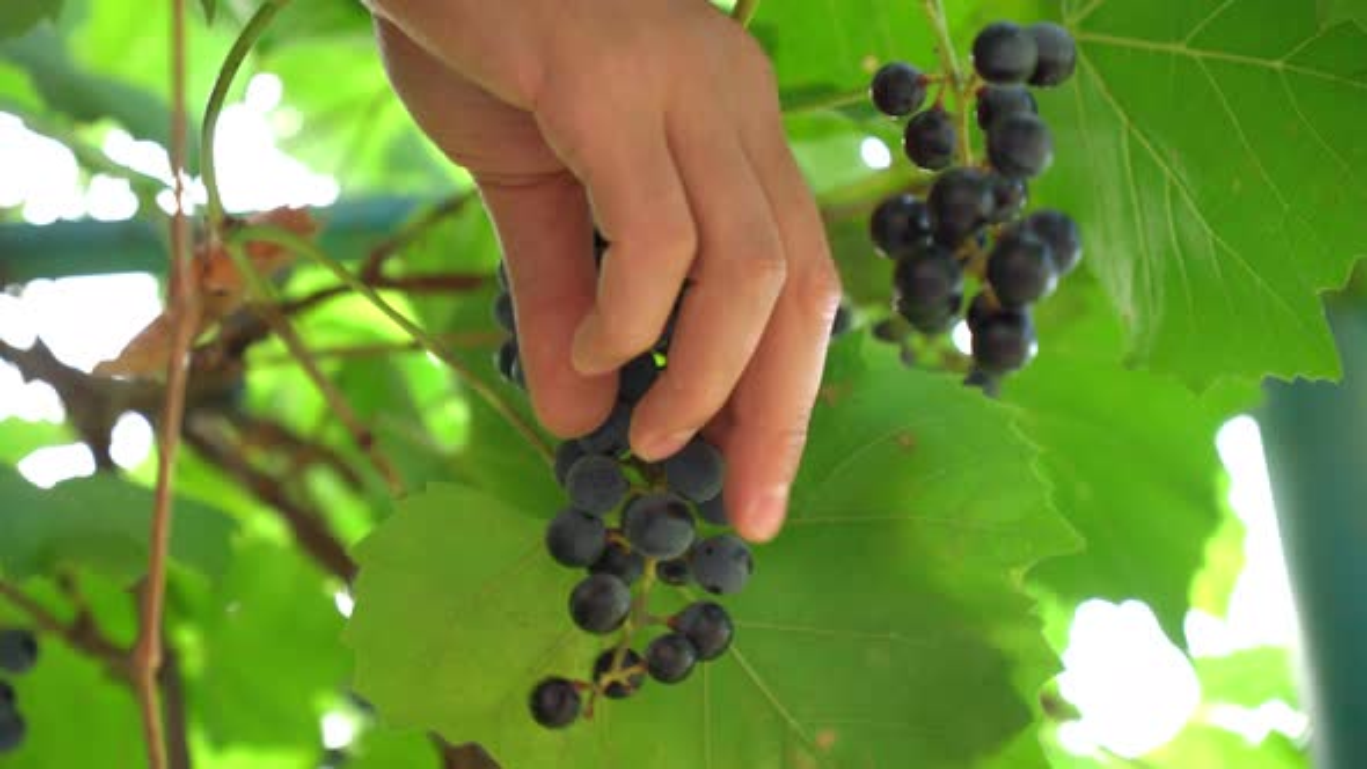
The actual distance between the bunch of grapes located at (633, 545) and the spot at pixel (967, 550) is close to 96mm.
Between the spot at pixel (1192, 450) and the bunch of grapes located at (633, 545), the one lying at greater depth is the spot at pixel (1192, 450).
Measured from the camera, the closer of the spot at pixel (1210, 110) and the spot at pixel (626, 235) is the spot at pixel (626, 235).
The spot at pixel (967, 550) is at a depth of 604mm.
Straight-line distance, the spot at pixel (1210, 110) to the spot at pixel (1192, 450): 213mm.
